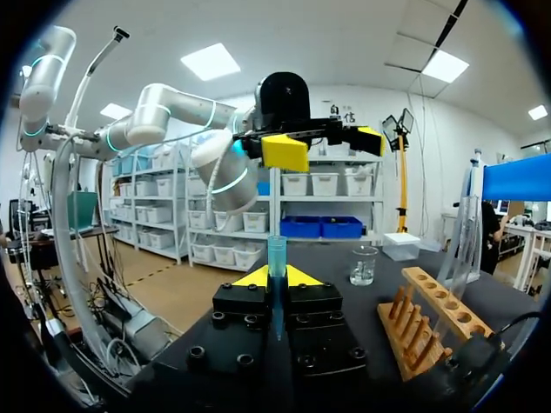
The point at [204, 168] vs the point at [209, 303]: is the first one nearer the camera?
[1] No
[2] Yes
2
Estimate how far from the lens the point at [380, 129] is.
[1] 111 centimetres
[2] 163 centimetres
2
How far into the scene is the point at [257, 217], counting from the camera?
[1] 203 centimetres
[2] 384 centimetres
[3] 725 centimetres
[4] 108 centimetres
1
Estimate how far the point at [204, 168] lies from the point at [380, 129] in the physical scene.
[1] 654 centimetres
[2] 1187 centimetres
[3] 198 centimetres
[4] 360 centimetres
3
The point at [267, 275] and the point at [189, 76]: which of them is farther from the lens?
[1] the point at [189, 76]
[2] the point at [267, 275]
1
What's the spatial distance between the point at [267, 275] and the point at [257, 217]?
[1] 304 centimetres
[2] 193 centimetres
2
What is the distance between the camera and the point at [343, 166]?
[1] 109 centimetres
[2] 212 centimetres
2
